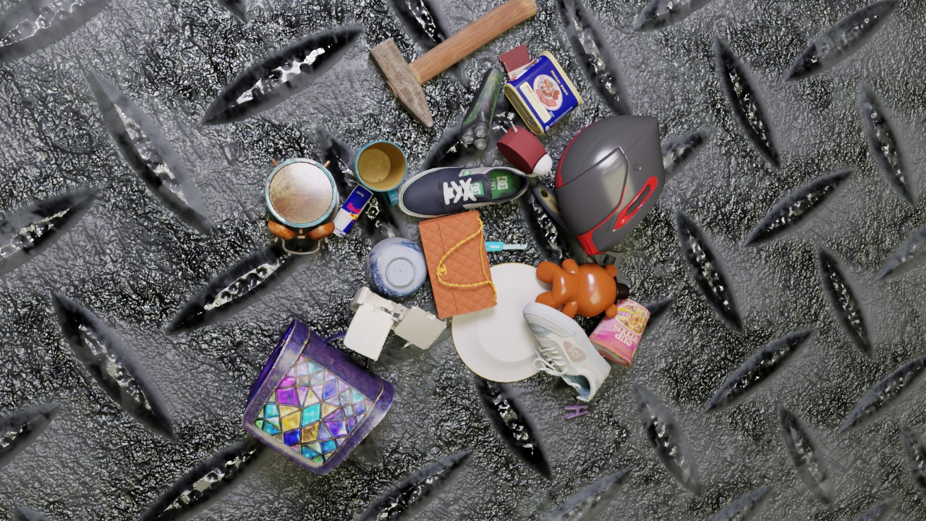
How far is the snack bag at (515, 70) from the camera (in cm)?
120.2
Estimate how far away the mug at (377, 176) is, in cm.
110.9
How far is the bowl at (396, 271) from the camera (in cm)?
116.6
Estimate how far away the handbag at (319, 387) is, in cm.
111.7
